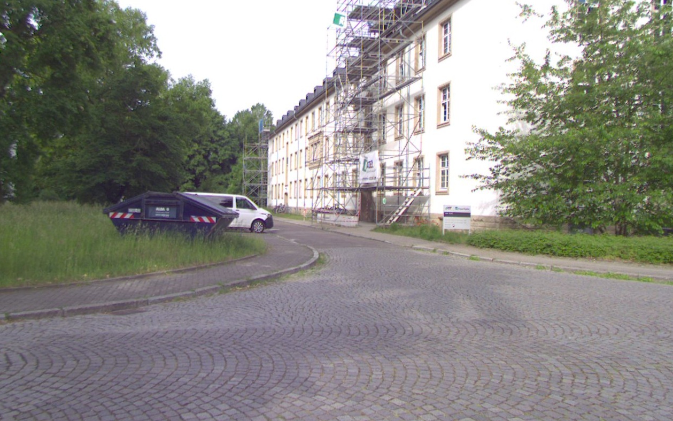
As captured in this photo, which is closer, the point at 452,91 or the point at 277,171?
the point at 452,91

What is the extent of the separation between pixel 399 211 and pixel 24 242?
21.9m

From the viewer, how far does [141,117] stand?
3958cm

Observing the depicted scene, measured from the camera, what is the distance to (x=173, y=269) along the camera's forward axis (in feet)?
36.0

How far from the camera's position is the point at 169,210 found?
45.5 feet

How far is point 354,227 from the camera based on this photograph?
32.3m

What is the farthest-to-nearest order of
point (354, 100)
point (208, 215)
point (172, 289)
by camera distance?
point (354, 100), point (208, 215), point (172, 289)

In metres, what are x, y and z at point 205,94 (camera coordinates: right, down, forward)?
(-13.92, -11.90, 55.03)

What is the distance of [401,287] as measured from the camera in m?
9.74

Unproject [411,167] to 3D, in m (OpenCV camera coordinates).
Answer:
(4.48, -2.55, 33.23)

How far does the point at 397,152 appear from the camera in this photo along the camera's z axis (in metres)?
35.3

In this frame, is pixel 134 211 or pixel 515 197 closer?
pixel 134 211

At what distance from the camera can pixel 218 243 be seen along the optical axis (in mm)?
13458

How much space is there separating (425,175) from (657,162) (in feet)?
46.4

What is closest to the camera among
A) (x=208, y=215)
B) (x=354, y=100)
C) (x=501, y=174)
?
(x=208, y=215)

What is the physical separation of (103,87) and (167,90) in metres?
9.69

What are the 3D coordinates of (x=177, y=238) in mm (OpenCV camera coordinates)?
(-3944, 672, 12839)

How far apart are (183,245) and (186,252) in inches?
6.7

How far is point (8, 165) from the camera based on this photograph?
81.3 feet

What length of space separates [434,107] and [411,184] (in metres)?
4.90

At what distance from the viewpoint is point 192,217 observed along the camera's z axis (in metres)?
13.8

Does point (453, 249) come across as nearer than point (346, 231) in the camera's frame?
Yes

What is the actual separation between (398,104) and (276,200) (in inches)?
1796
